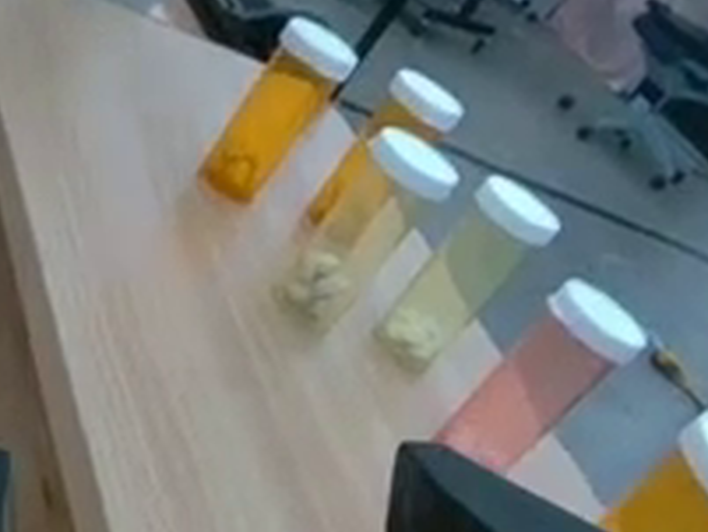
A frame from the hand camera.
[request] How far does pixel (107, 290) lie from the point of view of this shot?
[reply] It's roughly 30.6 cm from the lens.
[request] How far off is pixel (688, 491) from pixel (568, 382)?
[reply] They're about 5.5 cm apart.
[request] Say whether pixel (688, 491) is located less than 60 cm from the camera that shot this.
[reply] Yes
